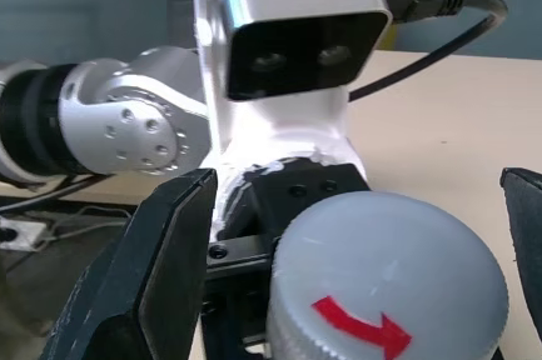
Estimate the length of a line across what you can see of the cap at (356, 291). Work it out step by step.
Real size ≈ 4.7 cm
Edges: (271, 288), (507, 298)
Apparent size = √((507 − 271)² + (298 − 288)²) = 236 px
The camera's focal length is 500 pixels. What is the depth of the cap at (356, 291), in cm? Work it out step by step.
Depth = focal length × real size / apparent size = 500 × 4.7 / 236 = 10.0 cm
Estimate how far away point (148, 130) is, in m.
0.21
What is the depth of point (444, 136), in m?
0.49
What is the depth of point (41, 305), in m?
1.10
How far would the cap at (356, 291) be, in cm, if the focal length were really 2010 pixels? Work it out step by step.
Depth = focal length × real size / apparent size = 2010 × 4.7 / 236 = 40.0 cm
